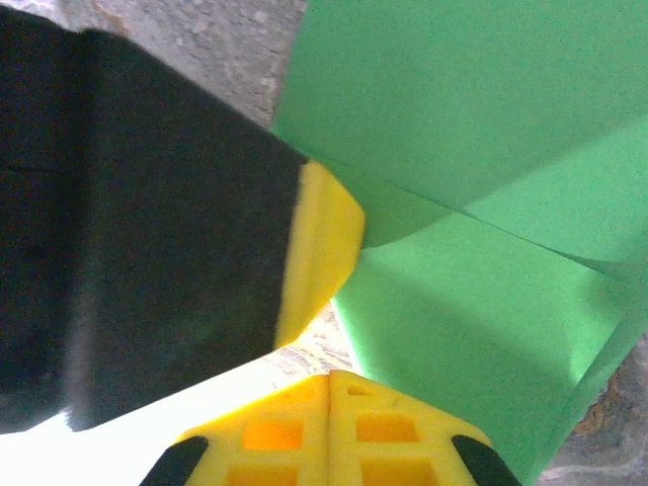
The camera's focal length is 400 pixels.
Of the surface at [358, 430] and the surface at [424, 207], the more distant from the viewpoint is the surface at [424, 207].
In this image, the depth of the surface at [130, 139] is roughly 2.1 inches.
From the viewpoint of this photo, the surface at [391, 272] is 4.0 inches away.
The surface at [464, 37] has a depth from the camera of 3.4 inches.
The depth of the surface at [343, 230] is 3.4 inches.
